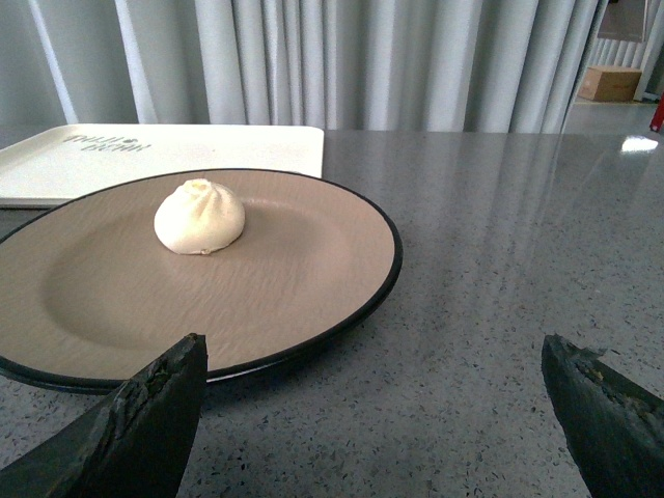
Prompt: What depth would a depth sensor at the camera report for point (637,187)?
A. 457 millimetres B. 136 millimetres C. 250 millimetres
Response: A

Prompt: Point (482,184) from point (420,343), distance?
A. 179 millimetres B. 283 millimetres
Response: B

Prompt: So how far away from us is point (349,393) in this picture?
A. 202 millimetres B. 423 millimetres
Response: A

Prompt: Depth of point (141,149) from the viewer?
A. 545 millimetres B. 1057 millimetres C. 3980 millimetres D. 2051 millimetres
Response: A

